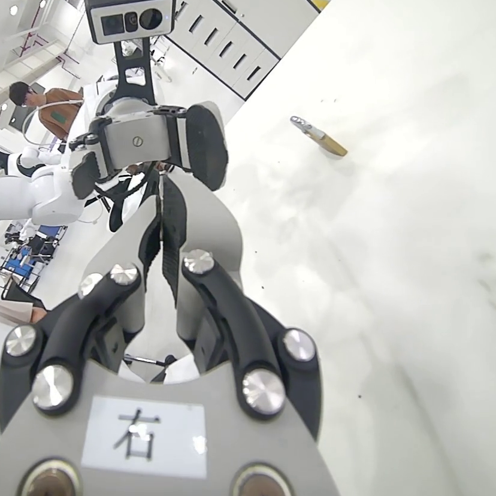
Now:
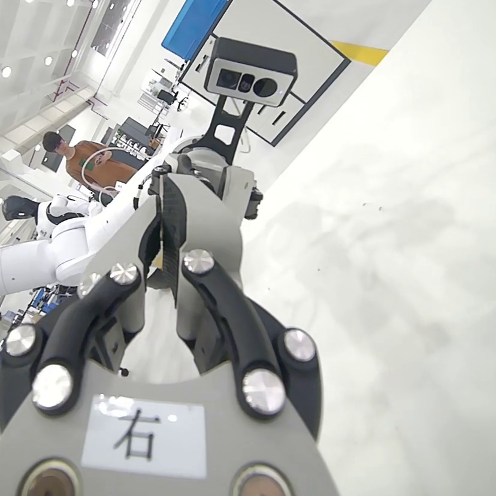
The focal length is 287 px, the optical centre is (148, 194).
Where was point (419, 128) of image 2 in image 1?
[377, 28]
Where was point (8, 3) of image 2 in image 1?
out of view
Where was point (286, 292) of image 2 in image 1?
[252, 190]
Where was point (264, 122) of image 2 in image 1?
[239, 77]
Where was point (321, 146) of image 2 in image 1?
[289, 63]
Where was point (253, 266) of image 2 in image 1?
hidden
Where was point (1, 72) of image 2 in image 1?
out of view
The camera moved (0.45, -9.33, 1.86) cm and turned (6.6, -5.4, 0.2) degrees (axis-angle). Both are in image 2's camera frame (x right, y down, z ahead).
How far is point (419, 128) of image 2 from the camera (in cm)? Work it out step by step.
Match in image 1: (377, 28)
Lens distortion: too large to triangulate
Estimated depth ≈ 31.3 cm
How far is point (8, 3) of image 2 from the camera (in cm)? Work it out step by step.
Match in image 1: out of view, so can't triangulate
Estimated depth ≈ 396.9 cm
